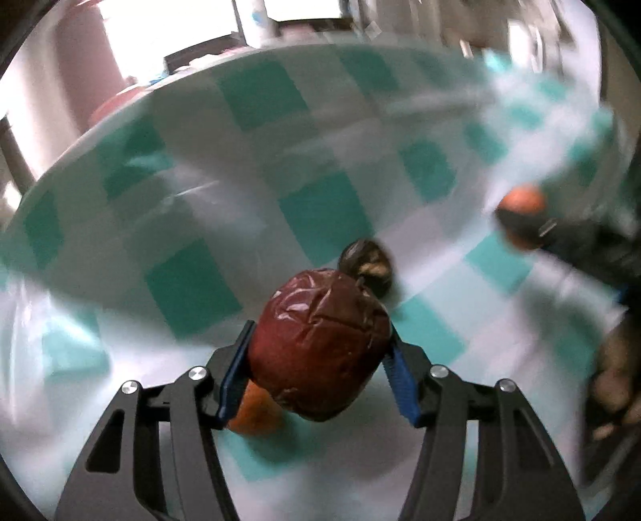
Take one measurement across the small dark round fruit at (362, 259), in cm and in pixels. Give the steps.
Physical size ≈ 3.9 cm
Opposite edges: (345, 247), (392, 280)
Apparent size = √((392 − 345)² + (280 − 247)²) = 57 px
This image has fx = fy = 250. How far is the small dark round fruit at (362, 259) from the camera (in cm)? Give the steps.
Distance = focal length × physical size ÷ apparent size = 250 × 3.9 ÷ 57 = 17.1 cm
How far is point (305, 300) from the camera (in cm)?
8.8
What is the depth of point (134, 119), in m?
0.12
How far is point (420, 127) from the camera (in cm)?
19.7
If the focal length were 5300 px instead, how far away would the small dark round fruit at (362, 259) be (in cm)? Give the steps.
Distance = focal length × physical size ÷ apparent size = 5300 × 3.9 ÷ 57 = 362.6 cm
